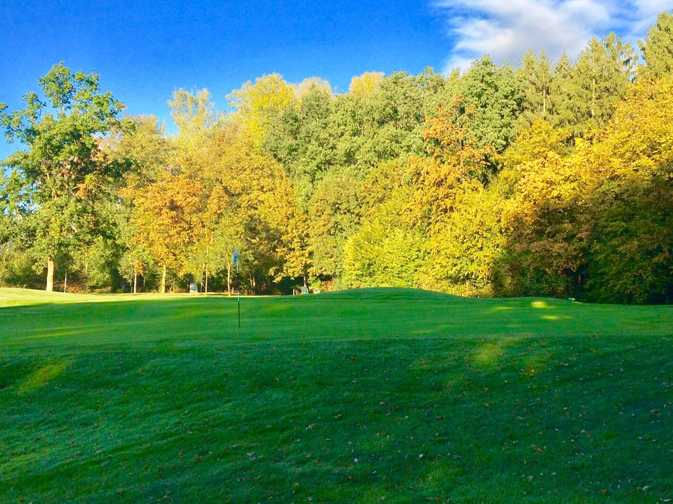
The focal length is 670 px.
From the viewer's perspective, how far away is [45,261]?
2468 inches

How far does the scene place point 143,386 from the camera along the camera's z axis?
11777mm

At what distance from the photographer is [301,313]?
21846 mm

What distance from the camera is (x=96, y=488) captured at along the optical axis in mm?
7977

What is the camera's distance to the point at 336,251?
191 ft

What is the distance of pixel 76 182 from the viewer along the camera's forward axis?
185 ft

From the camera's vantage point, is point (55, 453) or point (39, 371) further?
point (39, 371)

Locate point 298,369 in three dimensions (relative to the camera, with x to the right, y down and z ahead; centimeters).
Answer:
(-63, 201, 1185)

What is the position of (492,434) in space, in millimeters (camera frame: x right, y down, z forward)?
(2089, 2430, 9005)

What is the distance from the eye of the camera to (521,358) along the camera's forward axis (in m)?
12.1

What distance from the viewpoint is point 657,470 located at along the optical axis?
25.1 ft

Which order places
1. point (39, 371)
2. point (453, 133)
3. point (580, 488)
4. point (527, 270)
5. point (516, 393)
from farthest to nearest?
point (453, 133), point (527, 270), point (39, 371), point (516, 393), point (580, 488)

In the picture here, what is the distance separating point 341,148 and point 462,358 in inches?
2059

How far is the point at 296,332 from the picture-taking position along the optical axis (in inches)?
625

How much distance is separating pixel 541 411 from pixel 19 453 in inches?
281

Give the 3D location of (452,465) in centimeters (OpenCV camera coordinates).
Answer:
(140, 254, 814)

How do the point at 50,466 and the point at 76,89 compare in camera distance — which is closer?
the point at 50,466

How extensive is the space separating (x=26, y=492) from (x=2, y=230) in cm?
4963

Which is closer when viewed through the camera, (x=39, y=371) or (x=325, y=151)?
(x=39, y=371)

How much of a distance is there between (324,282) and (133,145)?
89.6 feet

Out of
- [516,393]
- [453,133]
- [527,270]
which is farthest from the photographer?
[453,133]

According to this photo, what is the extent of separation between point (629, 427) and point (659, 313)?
11281 mm

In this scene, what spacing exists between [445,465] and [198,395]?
461 centimetres
